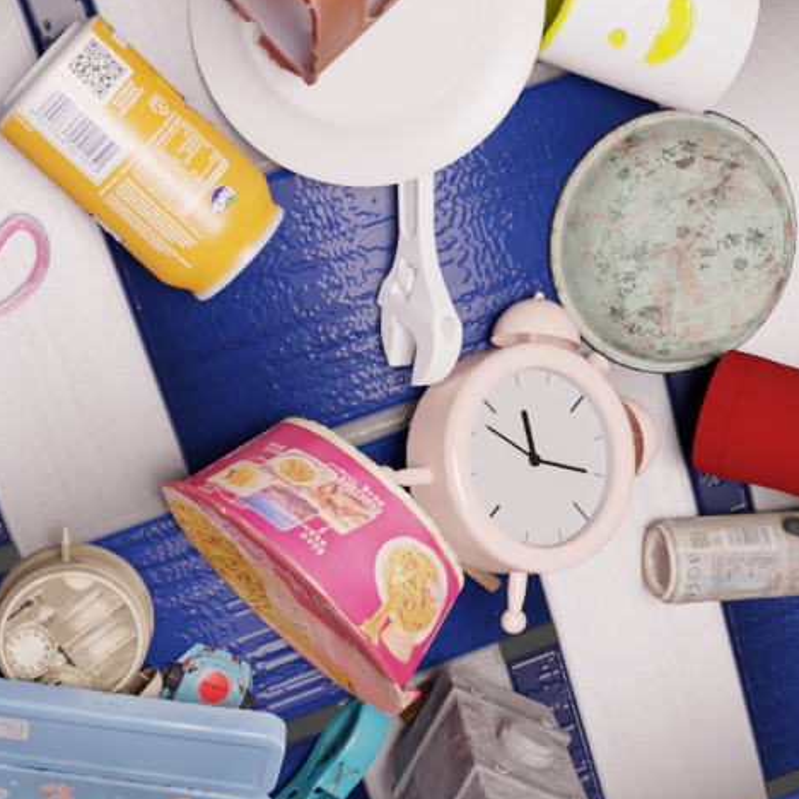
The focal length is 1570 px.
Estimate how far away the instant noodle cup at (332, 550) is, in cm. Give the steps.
Opposite edges: (166, 482), (399, 716)
Real size ≈ 18.1 cm
Apparent size = √((399 − 166)² + (716 − 482)²) = 330 px
Depth = focal length × real size ÷ apparent size = 1570 × 18.1 ÷ 330 = 86.1 cm
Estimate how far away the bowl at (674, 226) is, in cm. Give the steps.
Opposite edges: (669, 110), (669, 373)
Real size ≈ 15.4 cm
Apparent size = 373 − 110 = 263 px
Depth = focal length × real size ÷ apparent size = 1570 × 15.4 ÷ 263 = 91.9 cm
